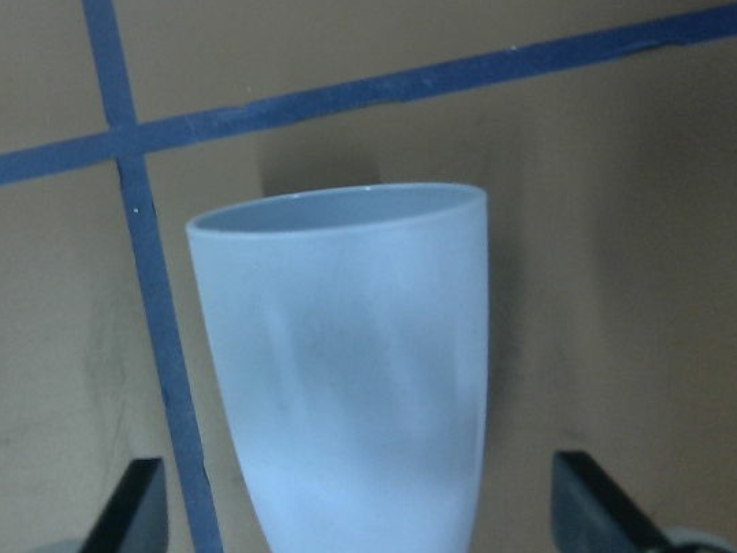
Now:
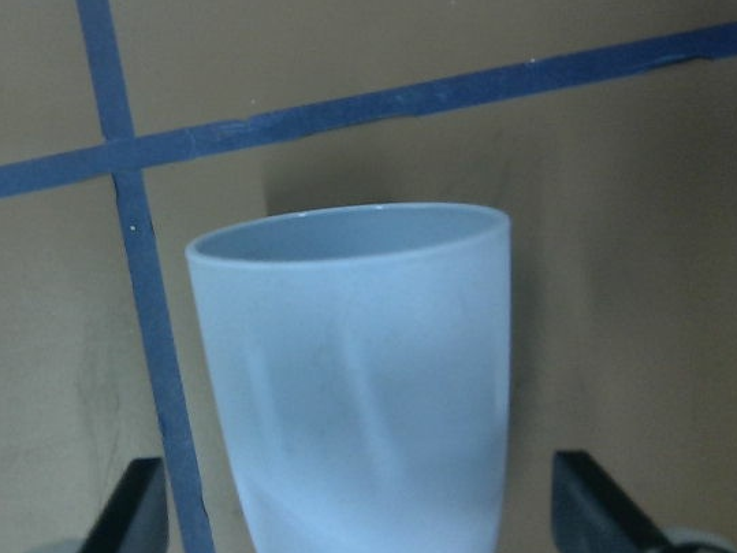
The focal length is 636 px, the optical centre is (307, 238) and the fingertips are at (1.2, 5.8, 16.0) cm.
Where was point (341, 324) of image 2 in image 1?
[329, 290]
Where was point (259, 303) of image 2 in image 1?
[254, 272]
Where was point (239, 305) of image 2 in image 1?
[237, 276]
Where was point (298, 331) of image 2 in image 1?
[291, 298]
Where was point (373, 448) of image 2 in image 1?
[362, 412]
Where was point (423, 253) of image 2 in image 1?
[405, 223]
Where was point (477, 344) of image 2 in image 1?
[457, 309]
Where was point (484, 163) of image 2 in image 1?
[468, 146]
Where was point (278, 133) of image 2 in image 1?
[272, 119]
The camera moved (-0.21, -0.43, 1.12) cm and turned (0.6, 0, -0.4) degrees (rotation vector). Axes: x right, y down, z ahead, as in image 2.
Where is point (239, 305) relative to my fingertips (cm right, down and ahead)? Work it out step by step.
Match in image 1: (237, 276)
Lens distortion: small
Without the rotation = (237, 276) rotated by (-0.6, 0, 0.4) degrees = (237, 282)
Disparity in y = 282 − 305 = -23 px
Pixels from centre = 282 − 238 = 44 px
Depth = (focal length × move down − pixels from centre × move ahead) / disparity = (636 × (-0.43) − 44 × 1.12) / (-23) = (-273.48 − 49.28) / (-23) = -322.76 / (-23) = 14.0 cm
Right of the camera = (x − centre x) × depth / focal length = (239 − 307) × 14.0 / 636 = -1.5 cm
Down from the camera = (y − centre y) × depth / focal length = (305 − 238) × 14.0 / 636 = 1.5 cm
From the fingertips = (right, down, depth) − fingertips = (-1.5, 1.5, 14.0) − (1.2, 5.8, 16.0) = (-2.7, -4.3, -2.0) cm
Would the fingertips close on that exact spot? no
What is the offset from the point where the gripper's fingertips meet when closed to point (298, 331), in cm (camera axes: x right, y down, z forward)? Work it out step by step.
Match in image 1: (291, 298)
Lens distortion: small
Without the rotation = (291, 298) rotated by (-0.6, 0, 0.4) degrees = (291, 305)
Disparity in y = 305 − 331 = -26 px
Pixels from centre = 305 − 238 = 67 px
Depth = (focal length × move down − pixels from centre × move ahead) / disparity = (636 × (-0.43) − 67 × 1.12) / (-26) = (-273.48 − 75.04) / (-26) = -348.52 / (-26) = 13.4 cm
Right of the camera = (x − centre x) × depth / focal length = (298 − 307) × 13.4 / 636 = -0.2 cm
Down from the camera = (y − centre y) × depth / focal length = (331 − 238) × 13.4 / 636 = 2.0 cm
From the fingertips = (right, down, depth) − fingertips = (-0.2, 2.0, 13.4) − (1.2, 5.8, 16.0) = (-1.4, -3.8, -2.6) cm
Would the fingertips close on that exact spot? no
